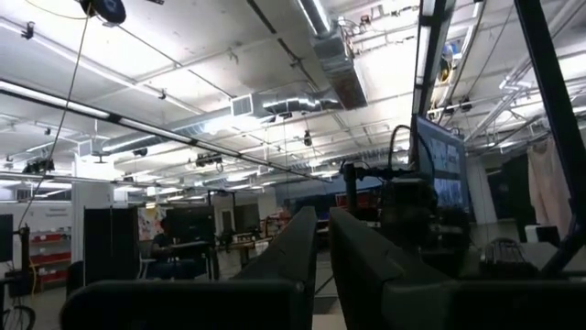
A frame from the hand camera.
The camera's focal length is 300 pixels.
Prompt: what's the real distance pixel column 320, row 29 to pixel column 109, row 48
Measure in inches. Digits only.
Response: 73.1

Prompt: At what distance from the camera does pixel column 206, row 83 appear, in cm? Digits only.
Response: 327.6

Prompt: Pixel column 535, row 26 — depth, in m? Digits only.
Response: 0.641

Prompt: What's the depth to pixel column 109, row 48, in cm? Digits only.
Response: 258.7

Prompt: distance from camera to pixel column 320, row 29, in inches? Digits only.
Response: 88.4

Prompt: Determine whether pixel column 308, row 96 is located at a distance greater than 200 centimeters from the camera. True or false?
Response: true

